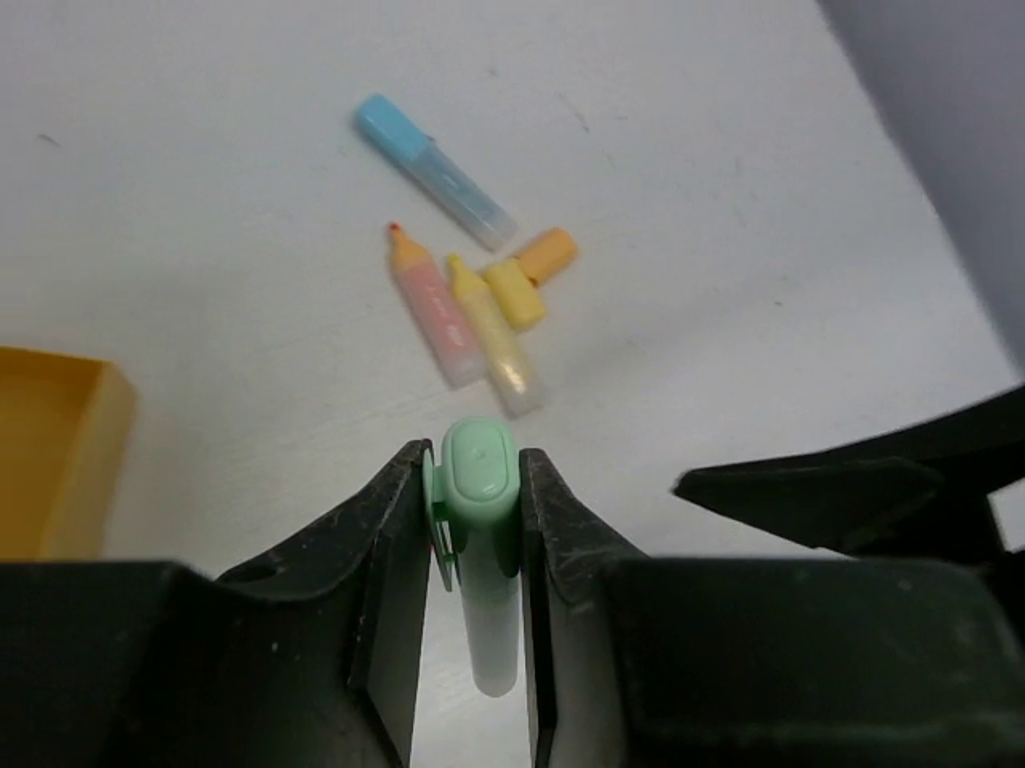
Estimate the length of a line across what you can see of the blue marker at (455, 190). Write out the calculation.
Physical size: about 11.6 cm
Edge pixels: (362, 104), (508, 239)
Size in pixels = sqrt((508 - 362)^2 + (239 - 104)^2) = 199 px
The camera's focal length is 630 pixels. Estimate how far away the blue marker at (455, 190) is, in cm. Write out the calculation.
Depth = focal length * physical size / size in pixels = 630 * 11.6 / 199 = 36.7 cm
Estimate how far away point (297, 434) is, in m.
0.332
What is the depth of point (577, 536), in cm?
9.0
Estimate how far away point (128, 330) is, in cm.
31.9
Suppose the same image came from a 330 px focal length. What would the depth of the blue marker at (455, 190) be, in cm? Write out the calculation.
Depth = focal length * physical size / size in pixels = 330 * 11.6 / 199 = 19.2 cm
